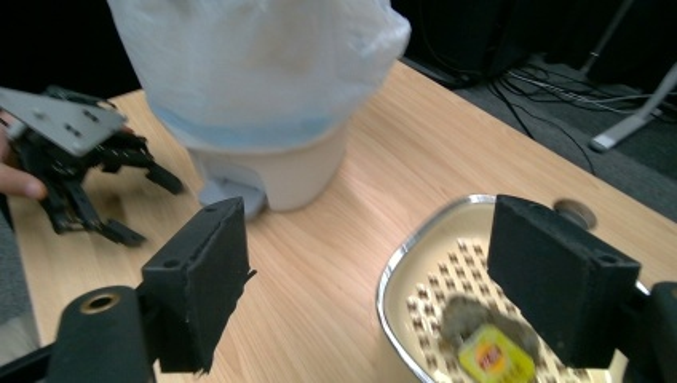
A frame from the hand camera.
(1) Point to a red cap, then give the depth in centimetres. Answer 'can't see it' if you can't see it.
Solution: can't see it
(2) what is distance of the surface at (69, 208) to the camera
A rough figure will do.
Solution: I'd estimate 32 cm.
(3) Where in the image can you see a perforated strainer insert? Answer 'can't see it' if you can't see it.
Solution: (435, 294)
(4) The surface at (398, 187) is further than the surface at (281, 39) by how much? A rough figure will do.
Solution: Looks like 19 cm.
